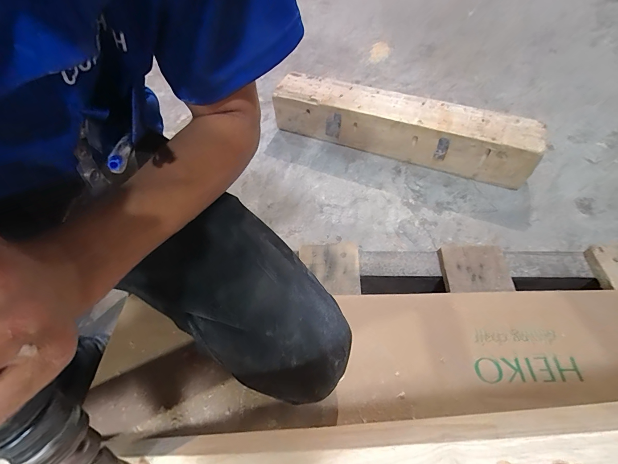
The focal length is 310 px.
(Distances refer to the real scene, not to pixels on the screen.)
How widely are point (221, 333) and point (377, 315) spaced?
0.219 metres

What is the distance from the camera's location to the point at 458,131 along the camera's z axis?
2.155 ft

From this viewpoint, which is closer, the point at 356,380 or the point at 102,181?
the point at 102,181

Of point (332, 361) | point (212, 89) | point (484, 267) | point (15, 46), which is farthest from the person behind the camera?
point (484, 267)

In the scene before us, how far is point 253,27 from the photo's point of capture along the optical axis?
0.244 m

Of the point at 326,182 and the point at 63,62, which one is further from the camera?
the point at 326,182

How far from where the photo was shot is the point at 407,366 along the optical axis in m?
0.379

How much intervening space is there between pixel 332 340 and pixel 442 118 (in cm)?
58.7

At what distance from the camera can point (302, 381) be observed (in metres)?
0.274

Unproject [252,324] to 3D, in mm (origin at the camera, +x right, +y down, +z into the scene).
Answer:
(-51, 84, 284)

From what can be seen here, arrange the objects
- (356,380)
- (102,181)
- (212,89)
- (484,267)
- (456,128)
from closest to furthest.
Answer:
(102,181) → (212,89) → (356,380) → (484,267) → (456,128)

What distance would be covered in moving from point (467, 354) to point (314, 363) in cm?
22.0

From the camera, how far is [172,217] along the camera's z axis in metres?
0.241

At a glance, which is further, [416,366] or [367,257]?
[367,257]

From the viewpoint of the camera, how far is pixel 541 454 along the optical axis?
0.157 meters

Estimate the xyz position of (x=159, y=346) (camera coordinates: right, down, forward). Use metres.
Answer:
(-0.193, 0.147, 0.404)

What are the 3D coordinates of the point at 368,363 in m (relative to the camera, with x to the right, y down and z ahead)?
(0.073, 0.162, 0.386)

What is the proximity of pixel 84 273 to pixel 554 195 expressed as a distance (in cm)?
81.5

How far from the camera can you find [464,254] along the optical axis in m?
0.476

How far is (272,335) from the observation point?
27.9 centimetres

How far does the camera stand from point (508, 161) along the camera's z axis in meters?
0.647

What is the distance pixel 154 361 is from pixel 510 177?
0.742 meters

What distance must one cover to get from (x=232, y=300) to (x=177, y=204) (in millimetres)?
102
